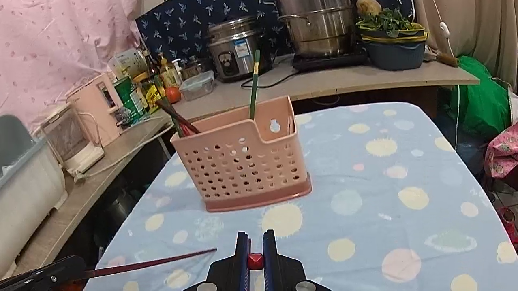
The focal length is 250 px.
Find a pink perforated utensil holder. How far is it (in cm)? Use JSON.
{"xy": [240, 162], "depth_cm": 36.7}
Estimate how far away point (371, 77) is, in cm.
66.9
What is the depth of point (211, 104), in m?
0.846
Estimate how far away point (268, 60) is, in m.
1.003
